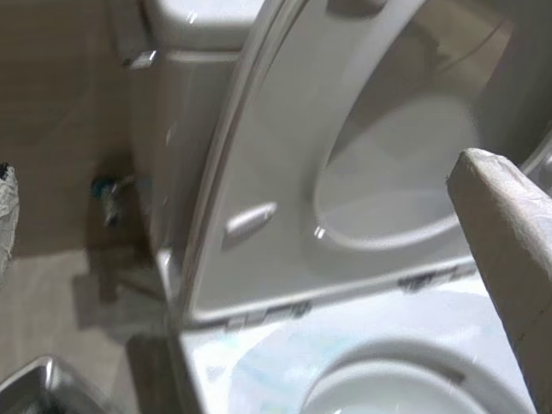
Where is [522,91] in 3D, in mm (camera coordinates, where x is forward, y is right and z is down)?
(499, 202, -96)

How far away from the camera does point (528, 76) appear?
486 mm

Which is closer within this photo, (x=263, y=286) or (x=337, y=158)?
(x=337, y=158)

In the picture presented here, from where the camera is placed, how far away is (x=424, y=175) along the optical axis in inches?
21.75

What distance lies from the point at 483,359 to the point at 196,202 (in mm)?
376

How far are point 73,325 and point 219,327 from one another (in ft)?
1.77

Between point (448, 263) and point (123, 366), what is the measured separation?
0.61 m

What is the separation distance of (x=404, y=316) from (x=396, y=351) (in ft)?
0.15

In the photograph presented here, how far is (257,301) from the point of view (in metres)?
0.57

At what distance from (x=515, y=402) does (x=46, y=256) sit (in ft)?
2.68

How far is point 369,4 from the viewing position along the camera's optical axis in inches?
13.48

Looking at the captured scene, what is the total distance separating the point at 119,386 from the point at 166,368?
90 millimetres

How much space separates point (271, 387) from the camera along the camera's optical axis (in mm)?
569

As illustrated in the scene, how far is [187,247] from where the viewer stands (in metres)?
0.48

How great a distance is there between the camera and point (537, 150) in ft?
1.74

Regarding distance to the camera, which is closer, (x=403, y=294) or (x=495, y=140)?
(x=495, y=140)

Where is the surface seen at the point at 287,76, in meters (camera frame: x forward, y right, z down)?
(0.364, 0.006, -0.084)

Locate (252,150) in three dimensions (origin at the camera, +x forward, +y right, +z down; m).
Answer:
(0.402, -0.019, -0.040)

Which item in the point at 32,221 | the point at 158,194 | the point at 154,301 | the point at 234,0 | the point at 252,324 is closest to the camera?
the point at 234,0

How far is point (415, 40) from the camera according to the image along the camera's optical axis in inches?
15.86

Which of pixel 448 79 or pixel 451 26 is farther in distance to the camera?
pixel 448 79

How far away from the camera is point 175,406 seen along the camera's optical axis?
0.95 meters

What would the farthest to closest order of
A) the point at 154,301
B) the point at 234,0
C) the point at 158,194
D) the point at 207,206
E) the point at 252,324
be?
1. the point at 154,301
2. the point at 252,324
3. the point at 158,194
4. the point at 207,206
5. the point at 234,0
